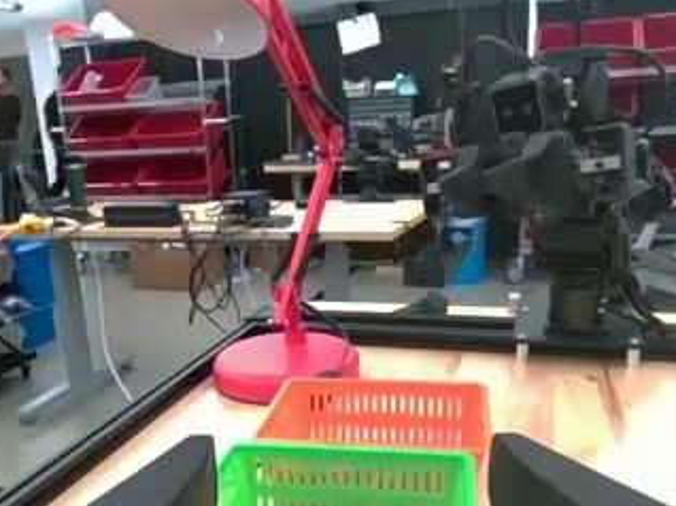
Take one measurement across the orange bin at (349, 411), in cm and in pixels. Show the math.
Real span ≈ 15.4 cm
Edge pixels: (274, 400), (490, 425)
Span in the image = √((490 − 274)² + (425 − 400)²) = 217 px
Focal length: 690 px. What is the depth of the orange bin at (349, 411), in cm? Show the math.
Distance from the camera = focal length × real span ÷ span in the image = 690 × 15.4 ÷ 217 = 49.0 cm
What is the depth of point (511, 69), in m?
0.589
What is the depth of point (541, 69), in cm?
56.4
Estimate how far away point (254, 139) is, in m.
4.999
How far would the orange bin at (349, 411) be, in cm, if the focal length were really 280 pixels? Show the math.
Distance from the camera = focal length × real span ÷ span in the image = 280 × 15.4 ÷ 217 = 19.9 cm
